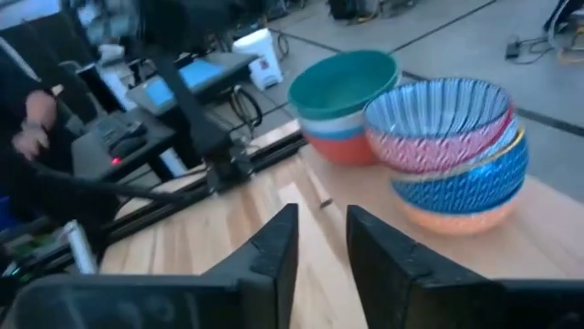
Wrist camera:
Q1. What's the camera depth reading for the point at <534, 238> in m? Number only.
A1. 0.27

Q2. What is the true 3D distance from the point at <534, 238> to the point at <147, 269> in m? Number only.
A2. 0.67

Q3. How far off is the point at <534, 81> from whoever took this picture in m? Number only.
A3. 2.00

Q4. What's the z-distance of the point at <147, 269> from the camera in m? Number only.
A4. 0.64

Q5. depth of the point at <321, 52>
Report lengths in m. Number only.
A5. 3.73

